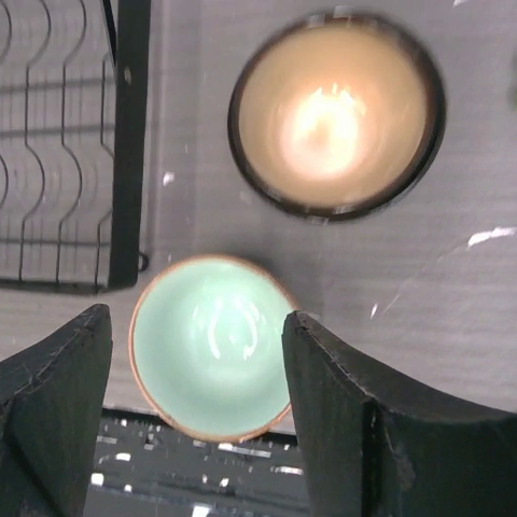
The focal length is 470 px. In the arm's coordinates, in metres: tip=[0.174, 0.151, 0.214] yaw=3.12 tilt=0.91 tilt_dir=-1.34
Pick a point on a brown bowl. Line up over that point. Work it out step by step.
Brown bowl: at (336, 113)
Going straight down, the gripper lands at: (272, 292)
Error right in the picture ≈ 0.037 m
Error up in the picture ≈ 0.117 m
Picture right, in the arm's axes = (cos(yaw), sin(yaw)) = (cos(3.12), sin(3.12)) = (-1.000, 0.022)
Picture up, in the arm's axes = (-sin(yaw), cos(yaw)) = (-0.022, -1.000)
Move = error right × picture right + error up × picture up = 0.037 × (-1.000, 0.022) + 0.117 × (-0.022, -1.000) = (-0.040, -0.116) m
Target = tip + move = (0.174, 0.151) + (-0.040, -0.116) = (0.134, 0.035) m
Distance to move = √((-0.040)² + (-0.116)²) = 0.123 m
Lined up already (within 0.02 m)? 0.123 ≥ 0.02, so no
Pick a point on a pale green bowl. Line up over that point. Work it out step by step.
Pale green bowl: at (213, 345)
Going straight down, the gripper lands at: (272, 292)
Error right in the picture ≈ -0.048 m
Error up in the picture ≈ -0.041 m
Picture right, in the arm's axes = (cos(yaw), sin(yaw)) = (cos(3.12), sin(3.12)) = (-1.000, 0.022)
Picture up, in the arm's axes = (-sin(yaw), cos(yaw)) = (-0.022, -1.000)
Move = error right × picture right + error up × picture up = -0.048 × (-1.000, 0.022) + (-0.041) × (-0.022, -1.000) = (0.049, 0.040) m
Target = tip + move = (0.174, 0.151) + (0.049, 0.040) = (0.223, 0.191) m
Distance to move = √(0.049² + 0.040²) = 0.063 m
Lined up already (within 0.02 m)? 0.063 ≥ 0.02, so no
